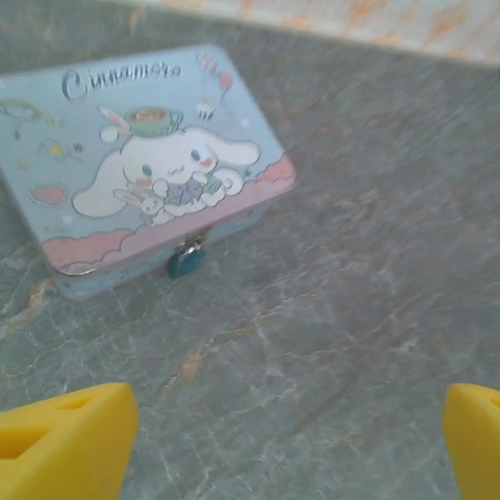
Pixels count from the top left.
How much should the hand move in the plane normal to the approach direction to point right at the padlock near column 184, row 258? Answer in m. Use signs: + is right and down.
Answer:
-0.074, 0.060
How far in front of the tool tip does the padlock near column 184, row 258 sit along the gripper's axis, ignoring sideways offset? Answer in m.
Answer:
0.189
